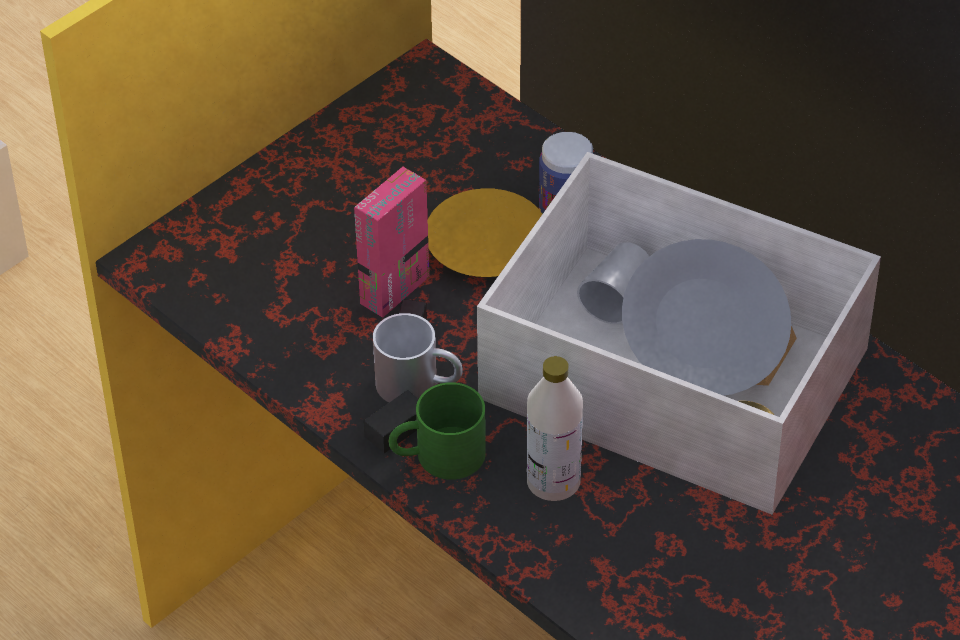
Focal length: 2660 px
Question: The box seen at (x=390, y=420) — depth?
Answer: about 3.26 meters

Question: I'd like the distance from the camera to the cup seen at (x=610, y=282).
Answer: about 3.36 meters

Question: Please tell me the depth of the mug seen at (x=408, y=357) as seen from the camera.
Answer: about 3.37 meters

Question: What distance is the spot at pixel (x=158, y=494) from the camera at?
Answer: about 3.90 meters

